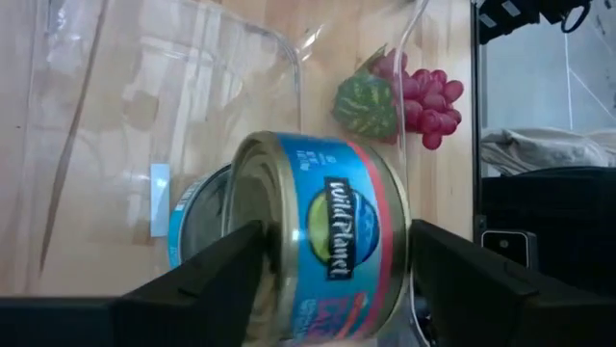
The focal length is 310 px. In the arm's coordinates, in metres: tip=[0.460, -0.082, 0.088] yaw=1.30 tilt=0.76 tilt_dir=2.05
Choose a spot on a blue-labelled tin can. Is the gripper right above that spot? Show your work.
Blue-labelled tin can: pixel (336, 240)
Spot straight below the gripper: (339, 230)
Gap right in the image ≈ -0.012 m
Gap up in the image ≈ -0.002 m
Image right, in the arm's axes = (cos(yaw), sin(yaw)) = (cos(1.30), sin(1.30)) = (0.267, 0.964)
Image up, in the arm's axes = (-sin(yaw), cos(yaw)) = (-0.964, 0.267)
Move = gap right × image right + gap up × image up = -0.012 × (0.267, 0.964) + (-0.002) × (-0.964, 0.267) = (-0.001, -0.012) m
New position = tip + move = (0.460, -0.082) + (-0.001, -0.012) = (0.459, -0.094) m
Length of the move = √((-0.001)² + (-0.012)²) = 0.012 m
Lined up (within 0.02 m)? 0.012 < 0.02, so yes
